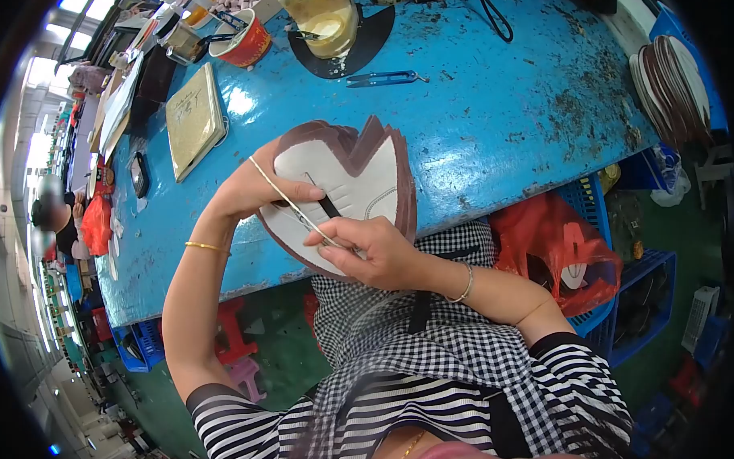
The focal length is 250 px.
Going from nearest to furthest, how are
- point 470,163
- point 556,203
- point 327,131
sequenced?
point 327,131, point 470,163, point 556,203

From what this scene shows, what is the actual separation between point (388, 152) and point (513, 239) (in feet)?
1.082

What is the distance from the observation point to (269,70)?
1.224ft

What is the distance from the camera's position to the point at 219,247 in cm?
24.6

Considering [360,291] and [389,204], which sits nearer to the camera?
[389,204]

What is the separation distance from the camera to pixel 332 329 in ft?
1.550

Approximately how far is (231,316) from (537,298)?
1.471 metres

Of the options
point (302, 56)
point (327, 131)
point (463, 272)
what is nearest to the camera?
point (327, 131)

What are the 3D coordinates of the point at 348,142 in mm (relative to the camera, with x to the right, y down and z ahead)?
(-21, -98, 266)

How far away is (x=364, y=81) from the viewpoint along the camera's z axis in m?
0.330

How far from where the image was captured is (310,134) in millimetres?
225

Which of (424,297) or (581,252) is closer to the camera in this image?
(424,297)

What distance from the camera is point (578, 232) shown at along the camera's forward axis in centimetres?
47.8

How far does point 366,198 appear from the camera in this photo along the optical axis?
281 mm

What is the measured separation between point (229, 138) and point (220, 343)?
165.4 centimetres

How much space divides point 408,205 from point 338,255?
122 mm

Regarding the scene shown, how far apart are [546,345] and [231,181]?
0.396 metres

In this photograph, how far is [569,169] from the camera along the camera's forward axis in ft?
0.880

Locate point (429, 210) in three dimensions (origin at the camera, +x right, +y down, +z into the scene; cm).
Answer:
(8.3, -2.6, 32.1)

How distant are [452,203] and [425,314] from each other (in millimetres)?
163

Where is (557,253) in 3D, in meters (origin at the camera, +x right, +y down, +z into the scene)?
(0.400, 0.049, 0.406)

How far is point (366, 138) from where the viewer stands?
0.254 m
